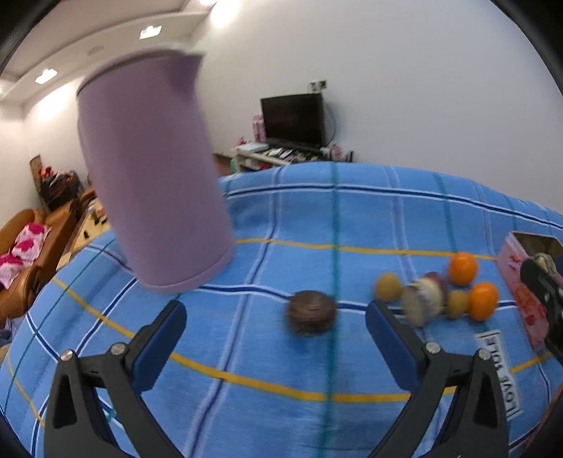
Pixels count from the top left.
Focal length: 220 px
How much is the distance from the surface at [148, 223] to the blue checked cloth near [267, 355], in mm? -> 145 millimeters
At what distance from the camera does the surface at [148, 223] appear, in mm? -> 163 millimeters
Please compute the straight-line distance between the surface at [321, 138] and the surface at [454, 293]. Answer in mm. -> 1621 millimeters
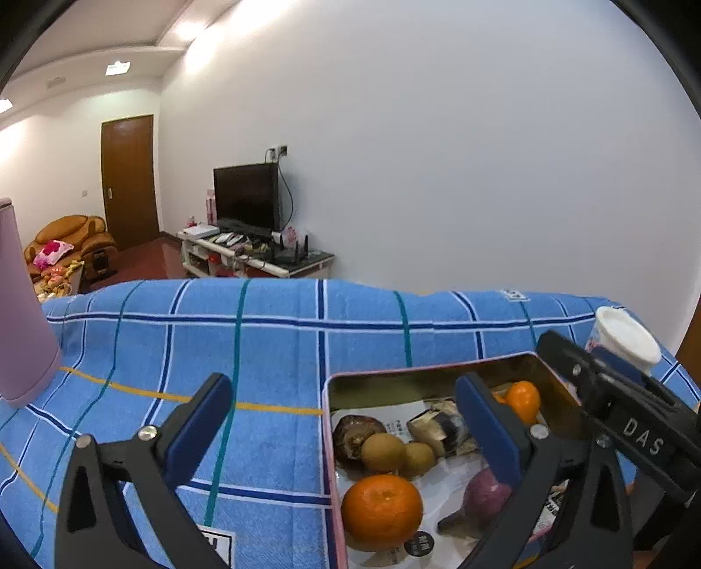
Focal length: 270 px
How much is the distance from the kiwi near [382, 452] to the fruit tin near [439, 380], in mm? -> 87 millimeters
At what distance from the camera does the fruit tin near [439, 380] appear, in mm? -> 203 millimeters
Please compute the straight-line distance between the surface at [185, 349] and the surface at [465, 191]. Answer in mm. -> 1148 millimeters
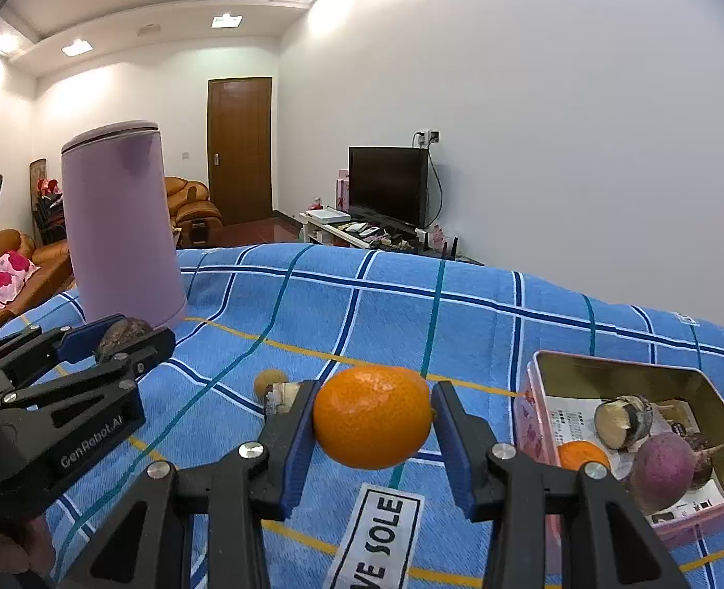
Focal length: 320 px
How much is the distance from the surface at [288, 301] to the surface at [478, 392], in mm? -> 203 millimeters
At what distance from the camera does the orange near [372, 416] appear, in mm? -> 91 millimeters
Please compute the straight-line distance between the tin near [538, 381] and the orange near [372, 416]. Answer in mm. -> 144 millimeters
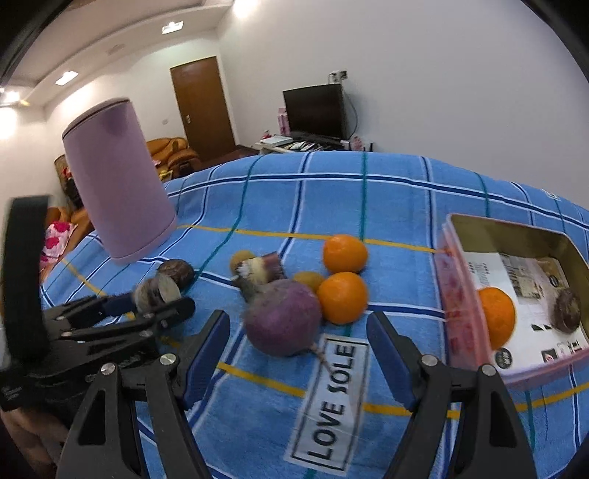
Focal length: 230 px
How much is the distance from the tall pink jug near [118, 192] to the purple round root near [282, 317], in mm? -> 271 millimeters
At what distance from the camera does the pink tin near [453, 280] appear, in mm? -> 142 millimeters
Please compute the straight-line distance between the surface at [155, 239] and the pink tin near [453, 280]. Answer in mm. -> 356 millimeters
